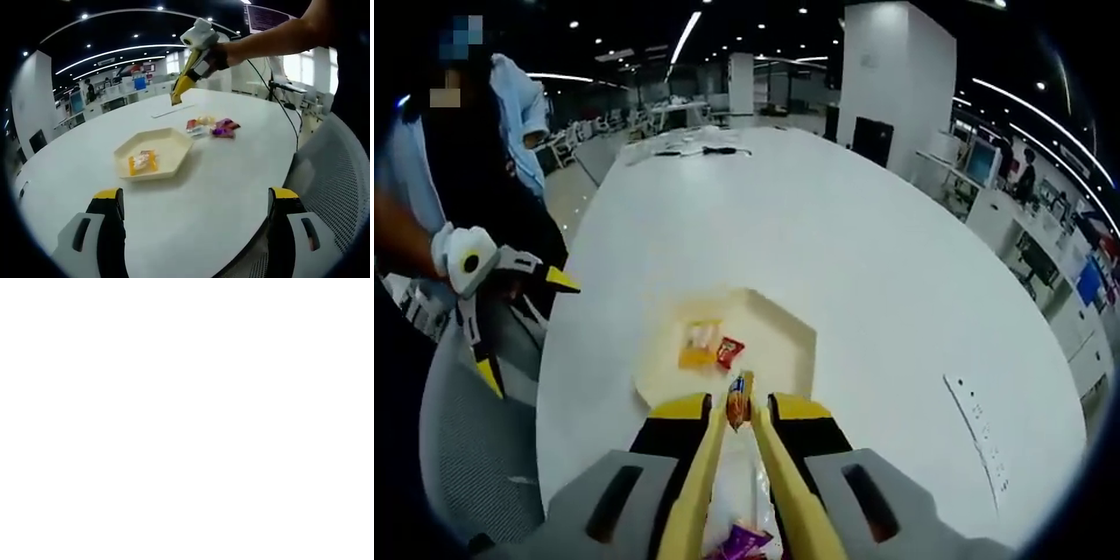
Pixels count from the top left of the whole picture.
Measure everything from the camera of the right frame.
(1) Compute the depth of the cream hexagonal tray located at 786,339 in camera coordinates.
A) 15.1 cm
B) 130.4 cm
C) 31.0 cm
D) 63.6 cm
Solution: C
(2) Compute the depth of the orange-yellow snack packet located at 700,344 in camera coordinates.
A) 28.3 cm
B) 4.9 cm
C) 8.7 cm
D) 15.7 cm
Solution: A
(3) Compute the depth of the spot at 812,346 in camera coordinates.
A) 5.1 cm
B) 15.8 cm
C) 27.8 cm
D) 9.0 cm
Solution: C
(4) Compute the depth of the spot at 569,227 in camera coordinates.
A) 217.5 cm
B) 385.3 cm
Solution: A
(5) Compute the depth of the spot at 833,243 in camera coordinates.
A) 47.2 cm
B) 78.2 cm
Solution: A
